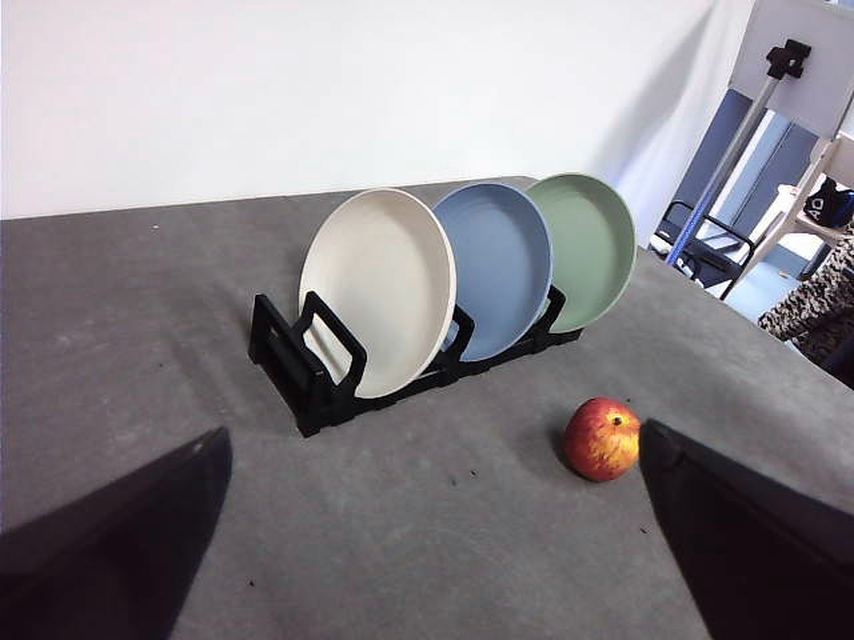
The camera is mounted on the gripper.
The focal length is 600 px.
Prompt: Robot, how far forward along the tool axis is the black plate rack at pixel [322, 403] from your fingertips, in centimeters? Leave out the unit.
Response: 37.4

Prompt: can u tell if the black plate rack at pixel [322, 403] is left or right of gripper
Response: left

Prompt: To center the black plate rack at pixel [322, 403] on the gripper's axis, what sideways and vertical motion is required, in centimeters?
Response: 10.4 to the left, 19.1 down

